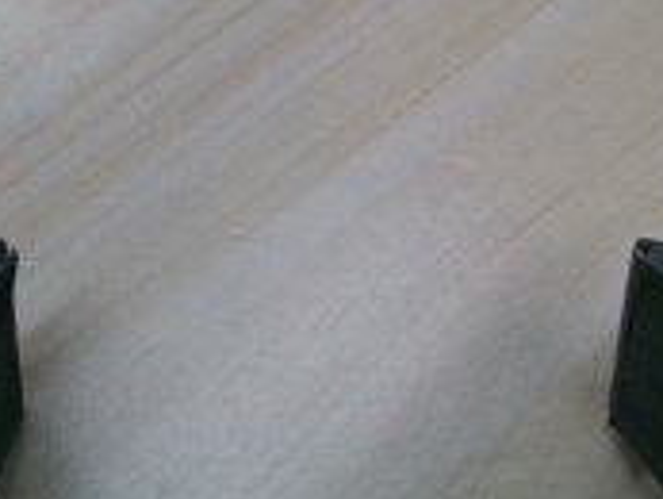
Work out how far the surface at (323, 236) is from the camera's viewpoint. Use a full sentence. The depth of the surface at (323, 236) is 4.8 inches.
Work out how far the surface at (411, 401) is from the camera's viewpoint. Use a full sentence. The depth of the surface at (411, 401) is 4.4 inches.
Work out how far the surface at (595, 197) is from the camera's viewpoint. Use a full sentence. The depth of the surface at (595, 197) is 5.1 inches.
